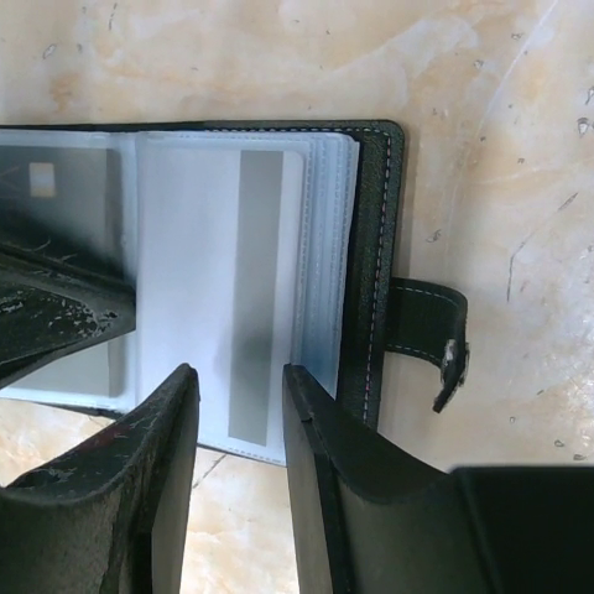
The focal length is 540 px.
(1) Which would survive longer if the image were gradually cropped from the right: the pale card at (214,285) or the dark card at (47,186)?
Solution: the dark card
(2) After a quarter turn clockwise of the image, which of the dark card at (47,186) or the pale card at (214,285) lies closer to the left edge?
Solution: the pale card
(3) If you flipped this picture across its vertical axis, on which side of the pale card at (214,285) would the dark card at (47,186) be: left or right?
Solution: right
(4) Scanning the photo from top to bottom, do you reach the pale card at (214,285) before the dark card at (47,186)?
Solution: no
